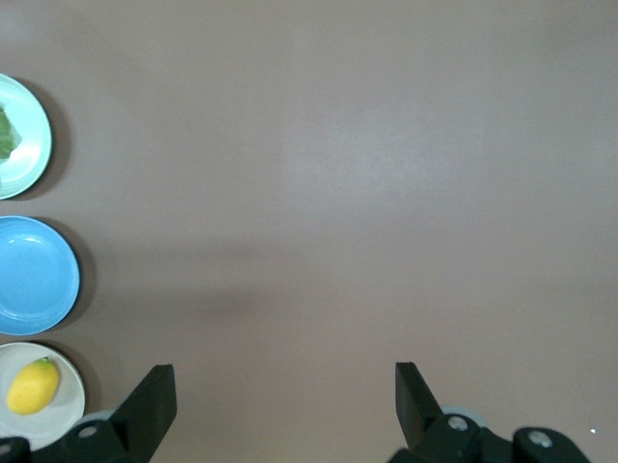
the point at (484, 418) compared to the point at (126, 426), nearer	point at (126, 426)
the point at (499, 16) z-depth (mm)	598
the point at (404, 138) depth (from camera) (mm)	616
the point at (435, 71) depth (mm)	606
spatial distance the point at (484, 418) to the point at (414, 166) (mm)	470
